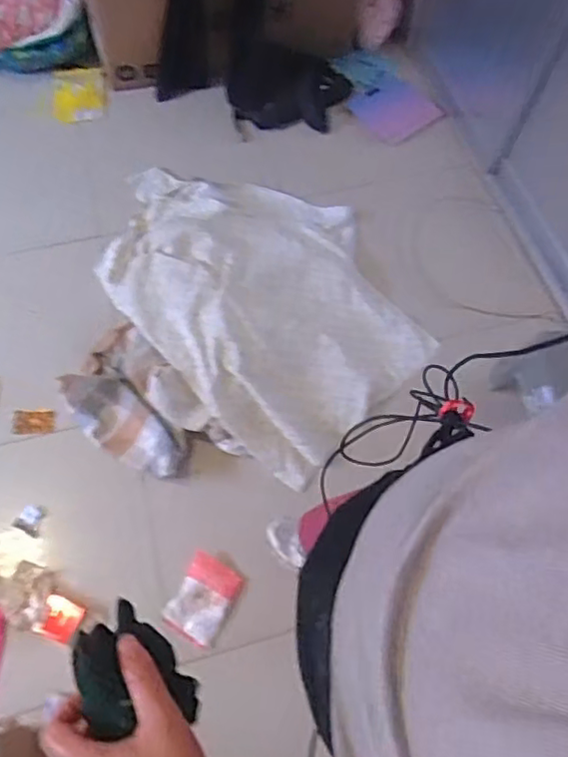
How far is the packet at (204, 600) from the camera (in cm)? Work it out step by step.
Edges: (226, 559), (182, 637)
Real span ~ 20.8 cm
Span in the image = sqrt((226 - 182)**2 + (637 - 559)**2) = 90 px
Focal length ~ 610 px
Distance from the camera = focal length * real span / span in the image = 610 * 20.8 / 90 = 141.0 cm
